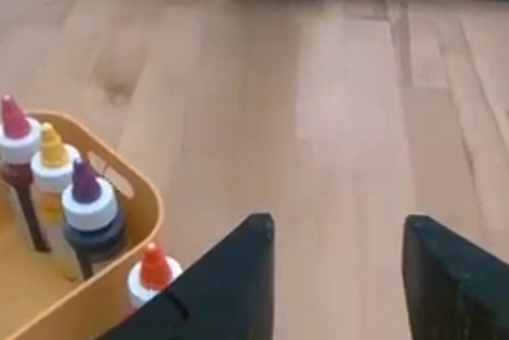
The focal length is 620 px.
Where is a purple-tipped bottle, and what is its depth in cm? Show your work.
Location: (94, 221)
Edge pixels: (65, 221), (122, 215)
Apparent span = √((122 - 65)² + (221 - 215)²) = 57 px
Real span ≈ 2.9 cm
Distance = focal length × real span / apparent span = 620 × 2.9 / 57 = 31.5 cm
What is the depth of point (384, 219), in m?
0.454
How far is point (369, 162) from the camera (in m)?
0.495
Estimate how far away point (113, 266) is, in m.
0.318
